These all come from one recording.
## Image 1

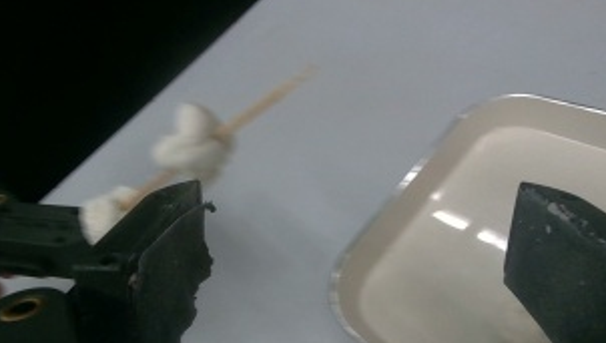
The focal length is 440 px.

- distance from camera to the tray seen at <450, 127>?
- 0.233 metres
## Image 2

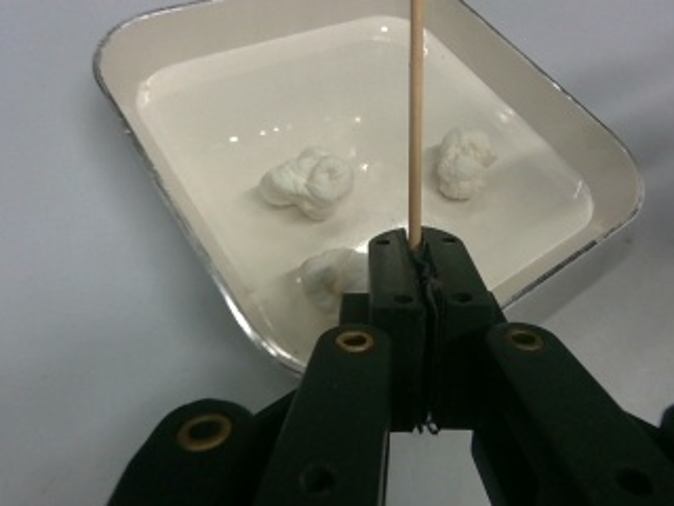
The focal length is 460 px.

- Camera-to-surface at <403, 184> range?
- 0.163 metres
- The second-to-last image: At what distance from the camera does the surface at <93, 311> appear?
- 0.065 metres
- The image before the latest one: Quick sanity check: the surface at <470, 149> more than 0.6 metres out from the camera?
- no
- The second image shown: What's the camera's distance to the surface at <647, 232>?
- 0.167 metres
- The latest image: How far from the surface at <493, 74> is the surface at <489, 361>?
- 0.160 metres
